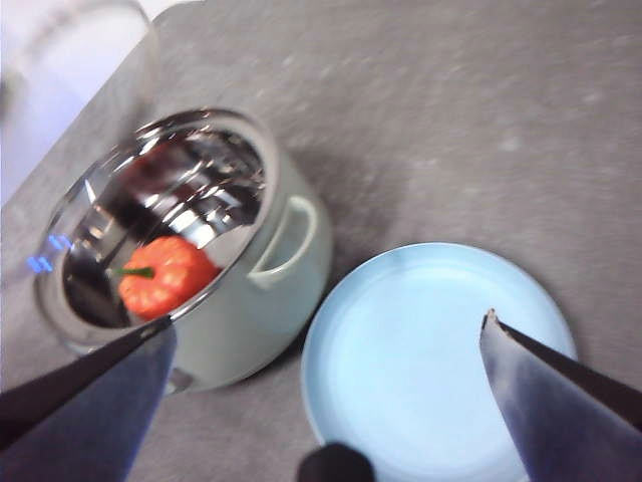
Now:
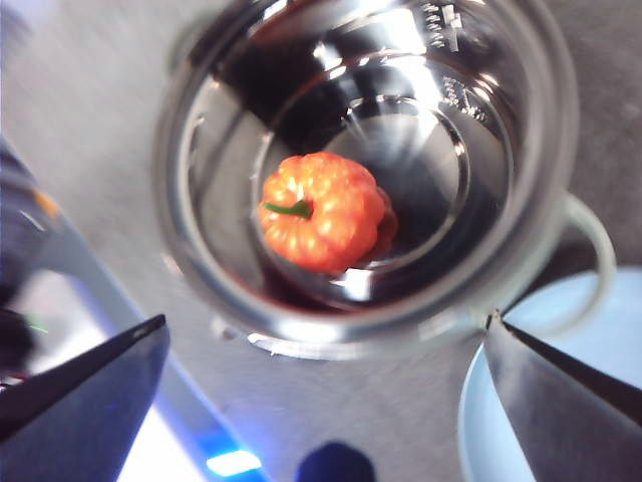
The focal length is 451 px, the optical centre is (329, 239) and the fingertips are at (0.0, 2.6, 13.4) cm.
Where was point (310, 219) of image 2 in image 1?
[154, 277]
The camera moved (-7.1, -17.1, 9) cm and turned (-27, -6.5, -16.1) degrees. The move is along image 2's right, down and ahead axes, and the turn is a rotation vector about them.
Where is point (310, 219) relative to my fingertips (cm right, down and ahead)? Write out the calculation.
Same point in image 1: (154, 277)
Lens distortion: small
Corrected for the turn = (154, 277) rotated by (27, 6.5, 16.1) degrees = (224, 12)
Disparity in y = 12 - 219 = -207 px
Pixels from centre = 12 - 239 = -227 px
Depth = (focal length * move down - pixels from centre * move ahead) / disparity = (451 * (-17.1) - (-227) * 9) / (-207) = (-7712.1 - (-2043)) / (-207) = -5669.1 / (-207) = 27.4 cm
Right of the camera = (x - centre x) * depth / focal length = (310 - 329) * 27.4 / 451 = -1.2 cm
Down from the camera = (y - centre y) * depth / focal length = (219 - 239) * 27.4 / 451 = -1.2 cm
Offset = (right, down, depth) - fingertips = (-1.2, -1.2, 27.4) - (0.0, 2.6, 13.4) = (-1.2, -3.8, 14.0) cm
Would the fingertips close on that exact spot? no
